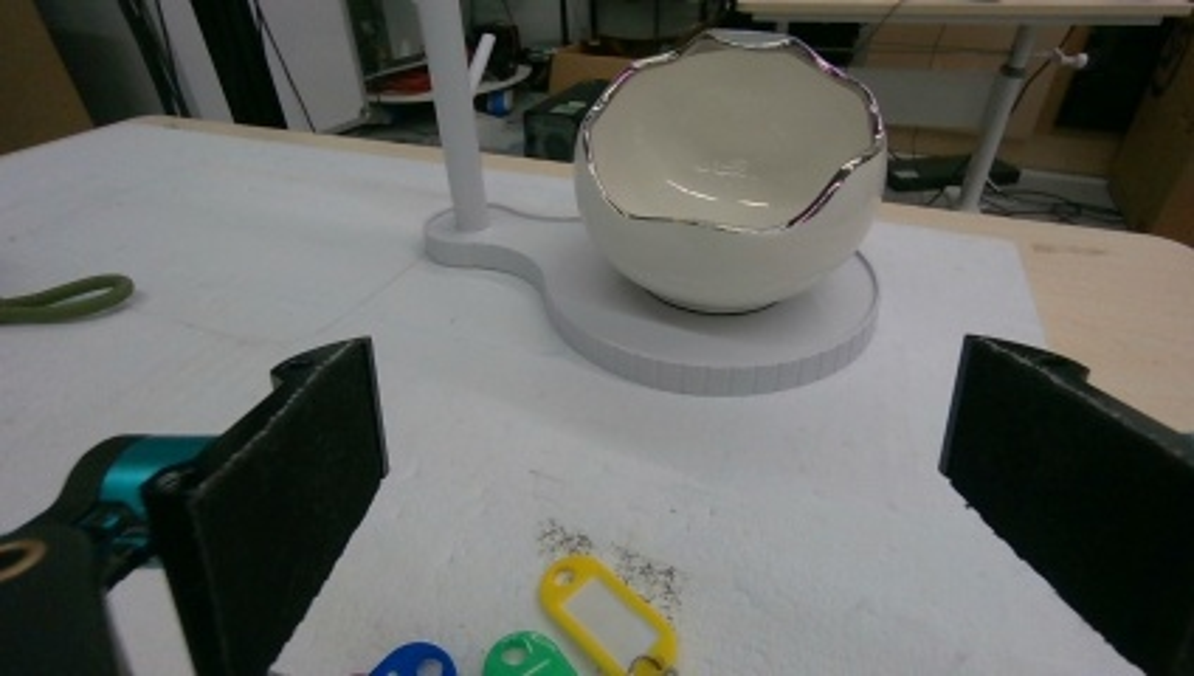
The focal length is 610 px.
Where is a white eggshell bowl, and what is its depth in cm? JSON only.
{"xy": [730, 164], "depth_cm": 32.2}
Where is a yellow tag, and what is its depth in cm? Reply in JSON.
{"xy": [595, 606], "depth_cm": 17.9}
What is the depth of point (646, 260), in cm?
25.1
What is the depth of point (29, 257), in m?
0.380
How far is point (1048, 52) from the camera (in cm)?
174.6
